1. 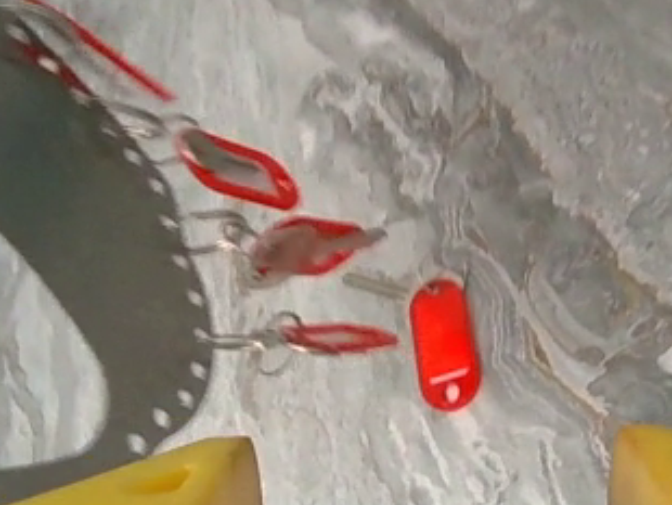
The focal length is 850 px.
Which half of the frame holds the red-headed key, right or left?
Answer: Right
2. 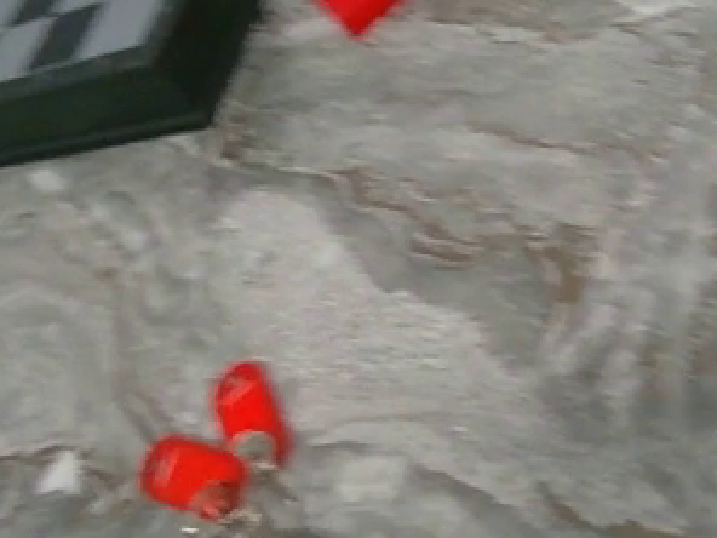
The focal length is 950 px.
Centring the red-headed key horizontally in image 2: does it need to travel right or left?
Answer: Right
